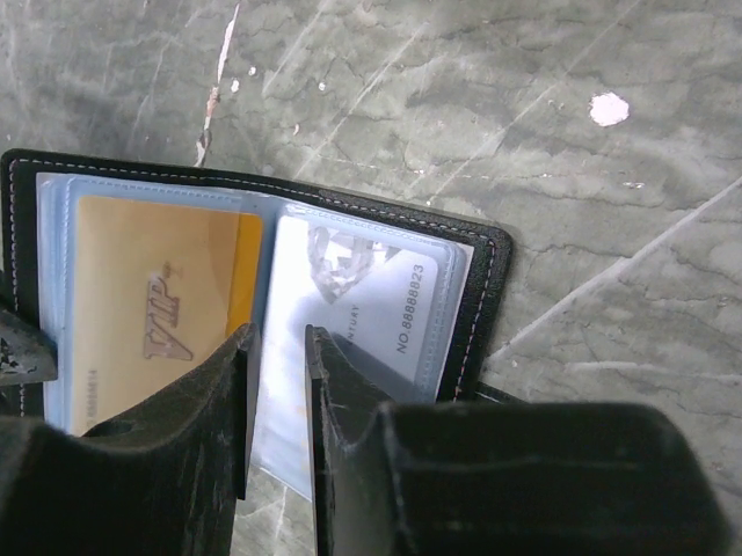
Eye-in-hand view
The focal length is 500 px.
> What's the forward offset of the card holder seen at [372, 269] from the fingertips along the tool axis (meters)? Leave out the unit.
0.010
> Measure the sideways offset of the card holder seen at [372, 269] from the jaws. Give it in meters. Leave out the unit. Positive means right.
0.026
